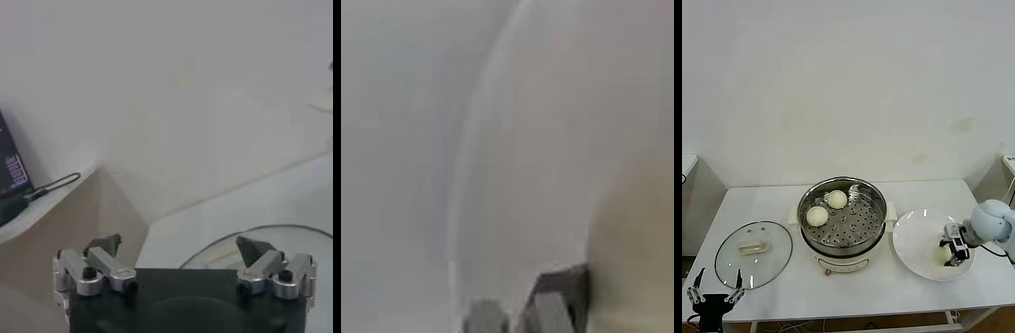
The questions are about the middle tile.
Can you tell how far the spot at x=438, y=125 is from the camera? The range from the camera to the spot at x=438, y=125 is 0.264 metres.
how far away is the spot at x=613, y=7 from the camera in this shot Along the camera's viewing axis, the spot at x=613, y=7 is 0.241 metres out.
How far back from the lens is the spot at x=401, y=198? The camera sees the spot at x=401, y=198 at a depth of 0.265 metres.
